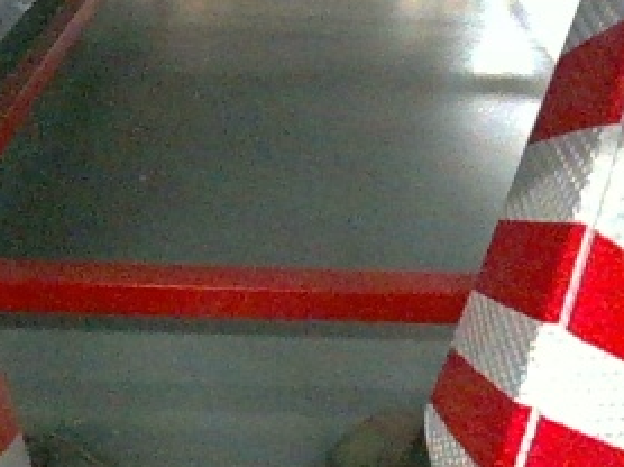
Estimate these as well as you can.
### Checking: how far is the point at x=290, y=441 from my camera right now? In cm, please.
The depth is 87.8 cm.

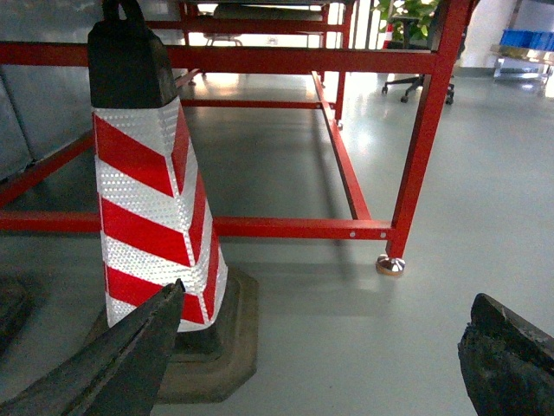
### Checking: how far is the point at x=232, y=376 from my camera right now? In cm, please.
The depth is 66.2 cm.

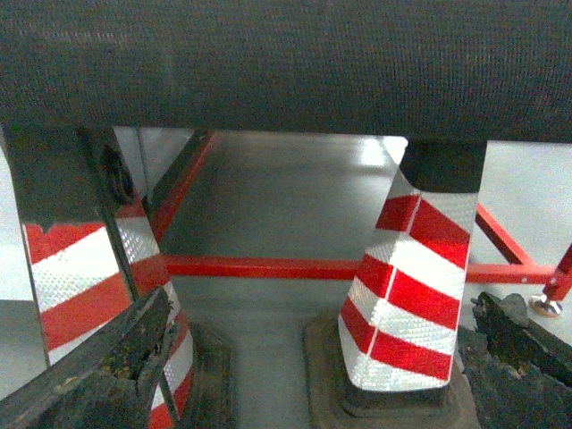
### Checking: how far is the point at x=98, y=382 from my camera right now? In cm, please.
The depth is 6.8 cm.

